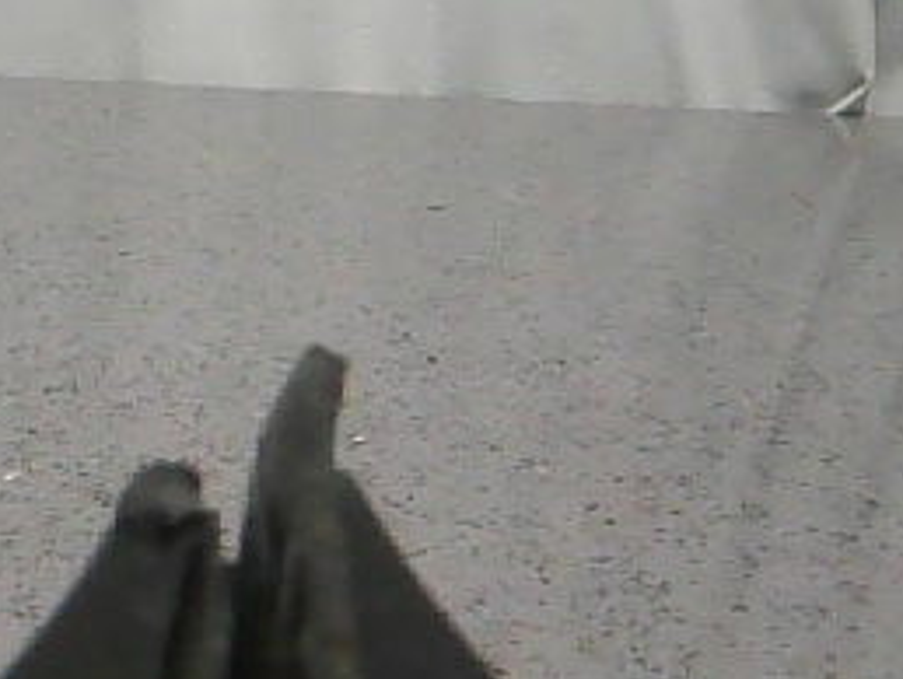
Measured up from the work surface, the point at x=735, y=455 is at 0.0 cm.
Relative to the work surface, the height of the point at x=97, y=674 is 12.9 cm.
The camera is 17.4 cm above the work surface.
